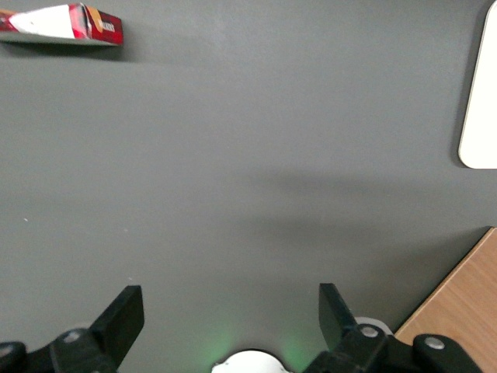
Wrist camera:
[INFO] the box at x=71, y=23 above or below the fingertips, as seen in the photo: Above.
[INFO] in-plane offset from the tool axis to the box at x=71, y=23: Left: 22.0 centimetres, then up: 22.9 centimetres.
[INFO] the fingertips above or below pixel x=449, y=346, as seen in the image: Above.
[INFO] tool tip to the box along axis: 27.1 centimetres.
